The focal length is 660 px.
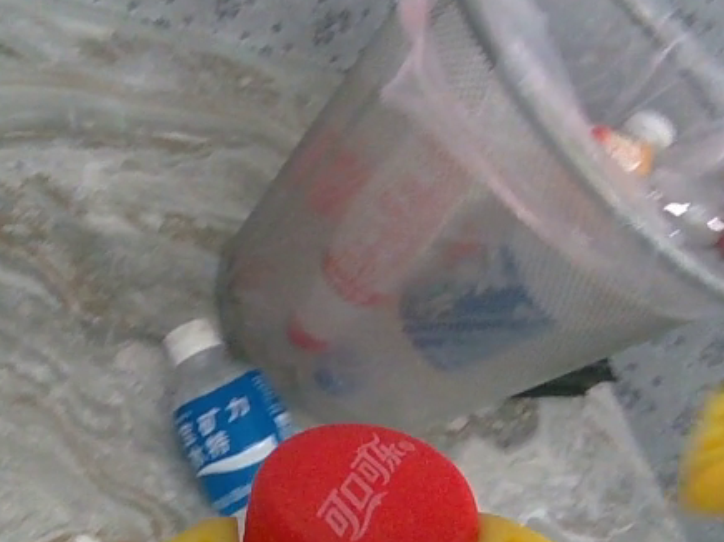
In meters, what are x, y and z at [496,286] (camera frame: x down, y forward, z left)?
(0.008, 0.314, -0.064)

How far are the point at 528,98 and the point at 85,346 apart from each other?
0.292 m

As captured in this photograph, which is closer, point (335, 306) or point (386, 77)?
point (386, 77)

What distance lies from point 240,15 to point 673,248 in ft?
1.664

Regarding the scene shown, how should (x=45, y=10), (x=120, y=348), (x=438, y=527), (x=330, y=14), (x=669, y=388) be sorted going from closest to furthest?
(x=438, y=527), (x=120, y=348), (x=45, y=10), (x=330, y=14), (x=669, y=388)

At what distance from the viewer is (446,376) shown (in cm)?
38.3

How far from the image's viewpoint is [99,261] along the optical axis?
42.9 cm

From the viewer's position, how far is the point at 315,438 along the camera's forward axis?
0.291ft

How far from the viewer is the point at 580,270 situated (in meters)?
0.287

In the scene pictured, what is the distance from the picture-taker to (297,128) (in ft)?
2.080

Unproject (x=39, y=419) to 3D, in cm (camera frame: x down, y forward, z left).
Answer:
(8.3, 35.3, 18.1)

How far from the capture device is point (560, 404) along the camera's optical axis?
0.657 metres

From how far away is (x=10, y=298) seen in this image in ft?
1.246

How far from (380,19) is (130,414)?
1.681 feet

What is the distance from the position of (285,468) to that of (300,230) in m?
0.314

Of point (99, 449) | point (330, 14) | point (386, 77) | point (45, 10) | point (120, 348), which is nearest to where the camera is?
point (386, 77)

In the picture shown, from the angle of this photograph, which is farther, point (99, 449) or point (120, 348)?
point (120, 348)

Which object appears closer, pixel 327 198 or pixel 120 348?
pixel 327 198

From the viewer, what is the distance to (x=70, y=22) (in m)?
0.529

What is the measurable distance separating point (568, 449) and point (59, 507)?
467mm

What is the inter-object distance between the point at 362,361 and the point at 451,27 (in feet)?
0.619

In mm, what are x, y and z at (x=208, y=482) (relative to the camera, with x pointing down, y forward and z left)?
(120, 358, 87)

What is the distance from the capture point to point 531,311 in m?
0.321
